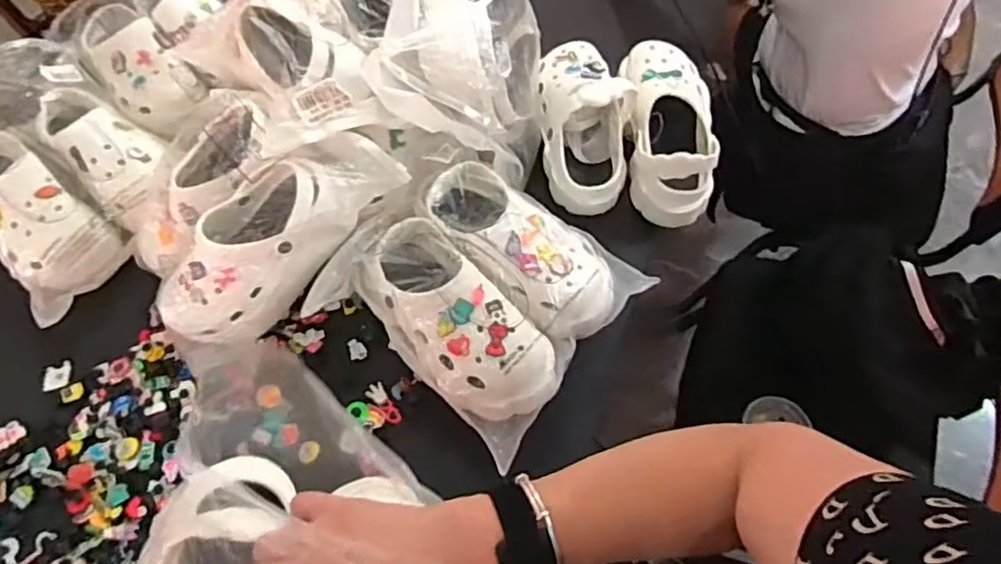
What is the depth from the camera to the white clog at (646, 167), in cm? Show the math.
Edges: (661, 40), (678, 228)
True span parallel to the image plane ≈ 24.4 cm
Apparent span = √((678 - 661)² + (228 - 40)²) = 189 px
Focal length ≈ 630 px
Distance = focal length · true span / apparent span = 630 · 24.4 / 189 = 81.3 cm
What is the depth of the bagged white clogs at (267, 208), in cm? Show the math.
Edges: (354, 132), (172, 333)
True span parallel to the image plane ≈ 30.9 cm
Apparent span = √((354 - 172)² + (333 - 132)²) = 271 px
Distance = focal length · true span / apparent span = 630 · 30.9 / 271 = 71.8 cm
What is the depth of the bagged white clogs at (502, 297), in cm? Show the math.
Edges: (351, 235), (556, 394)
True span parallel to the image plane ≈ 29.4 cm
Apparent span = √((556 - 351)² + (394 - 235)²) = 259 px
Distance = focal length · true span / apparent span = 630 · 29.4 / 259 = 71.5 cm
